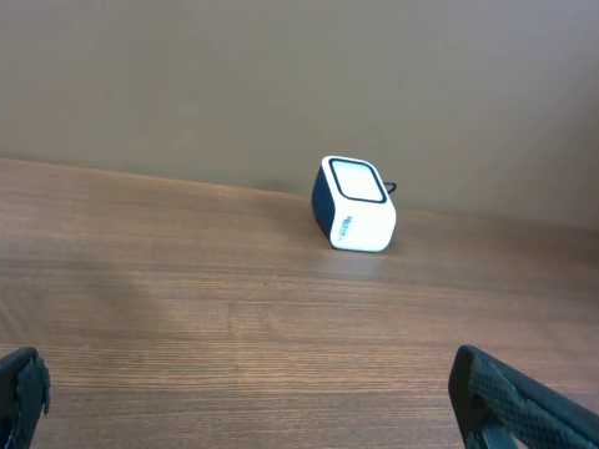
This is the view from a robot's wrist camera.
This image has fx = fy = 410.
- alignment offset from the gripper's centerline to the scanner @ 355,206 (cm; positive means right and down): 13.4, 13.2
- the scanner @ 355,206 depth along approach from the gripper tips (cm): 40.3
